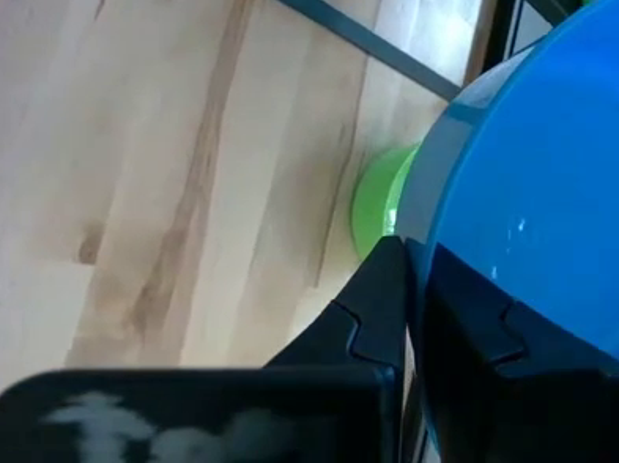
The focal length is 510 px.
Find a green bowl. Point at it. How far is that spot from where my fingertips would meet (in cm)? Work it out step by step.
Where the fingertips would meet: pixel (419, 262), depth ≈ 10.9 cm
Green bowl: pixel (380, 185), depth ≈ 34.3 cm
Forward = object depth - fingertip depth = 34.3 - 10.9 = 23.4 cm
Right of the fingertips ≈ -0.3 cm
Down from the fingertips ≈ -1.2 cm
Total distance = √(forward² + right² + down²) = √(23.4² + (-0.3)² + (-1.2)²) = 23.4 cm
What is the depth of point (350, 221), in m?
0.368
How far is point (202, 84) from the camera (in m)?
0.283
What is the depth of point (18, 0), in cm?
22.1
